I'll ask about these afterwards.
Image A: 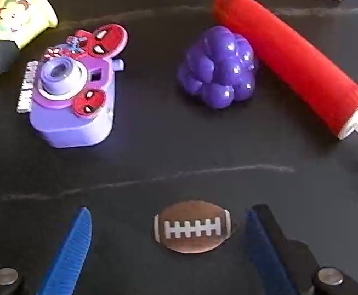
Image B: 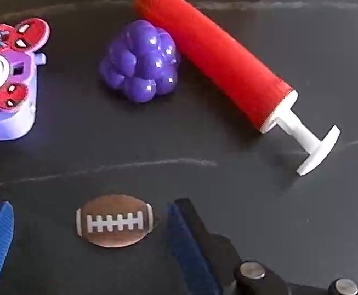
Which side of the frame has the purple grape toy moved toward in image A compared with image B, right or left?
right
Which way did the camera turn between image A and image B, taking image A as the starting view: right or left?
right
